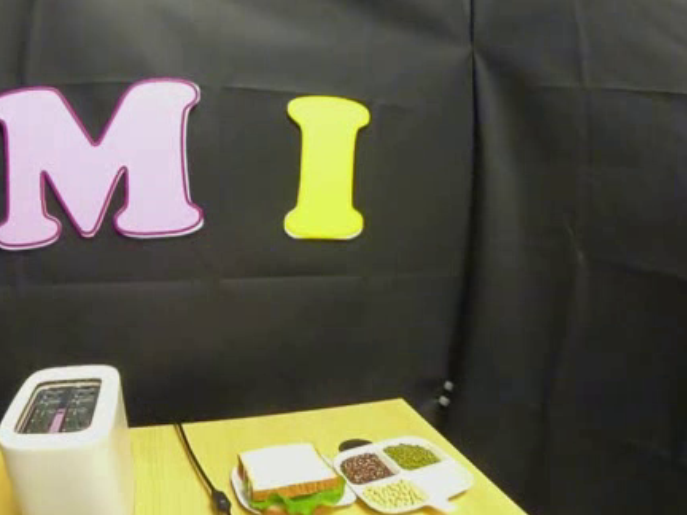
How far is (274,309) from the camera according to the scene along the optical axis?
0.980 m

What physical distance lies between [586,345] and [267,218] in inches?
26.88

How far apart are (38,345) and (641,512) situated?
48.29 inches

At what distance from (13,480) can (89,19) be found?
2.853ft

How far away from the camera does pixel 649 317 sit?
826mm

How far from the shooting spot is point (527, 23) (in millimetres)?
1000

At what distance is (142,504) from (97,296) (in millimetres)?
452

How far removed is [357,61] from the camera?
1.004 metres

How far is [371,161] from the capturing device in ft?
3.389

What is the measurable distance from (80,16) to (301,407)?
3.267 feet

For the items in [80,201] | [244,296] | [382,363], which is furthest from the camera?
[382,363]

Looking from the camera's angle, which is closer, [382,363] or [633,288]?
[633,288]

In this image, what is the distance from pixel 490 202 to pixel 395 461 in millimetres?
687

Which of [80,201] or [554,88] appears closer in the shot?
[80,201]

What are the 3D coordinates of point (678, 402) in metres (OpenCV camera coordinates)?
(0.637, 0.263, 0.758)

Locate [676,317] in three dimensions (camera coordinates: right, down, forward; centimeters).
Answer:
(61.7, 9.1, 78.1)

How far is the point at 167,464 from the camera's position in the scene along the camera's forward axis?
0.644 meters

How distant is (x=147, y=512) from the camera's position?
20.42 inches

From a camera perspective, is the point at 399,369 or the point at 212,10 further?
the point at 399,369

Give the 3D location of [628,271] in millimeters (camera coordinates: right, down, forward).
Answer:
(548, 7, 864)

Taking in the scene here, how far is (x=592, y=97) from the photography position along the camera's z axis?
2.975 feet

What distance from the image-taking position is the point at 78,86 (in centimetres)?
77.7

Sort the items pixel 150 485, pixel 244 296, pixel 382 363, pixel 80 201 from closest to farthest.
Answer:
pixel 150 485 → pixel 80 201 → pixel 244 296 → pixel 382 363
